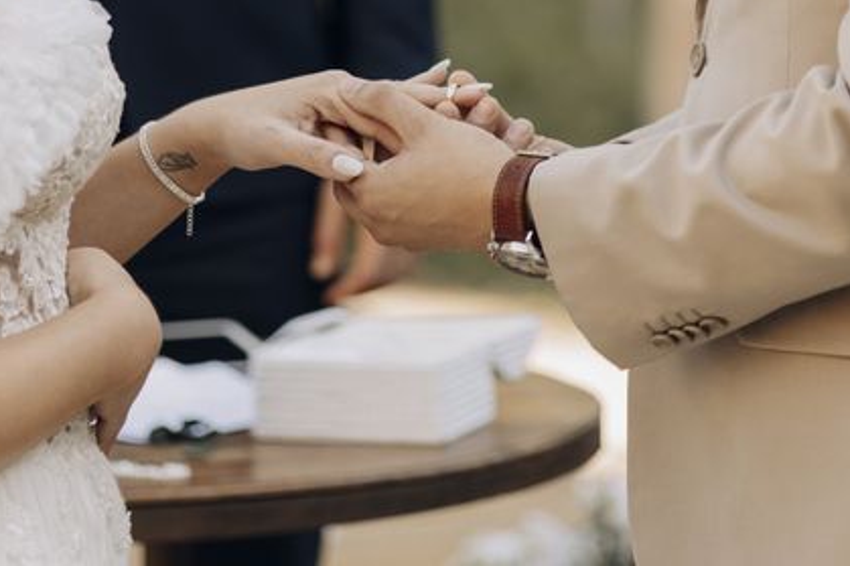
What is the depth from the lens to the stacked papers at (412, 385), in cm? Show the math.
Edge pixels: (249, 367), (524, 371)
Physical span parallel to the image plane ≈ 35.6 cm
Apparent span = √((524 − 249)² + (371 − 367)²) = 275 px
Focal length ≈ 2050 px
Distance = focal length × physical span / apparent span = 2050 × 35.6 / 275 = 265.4 cm
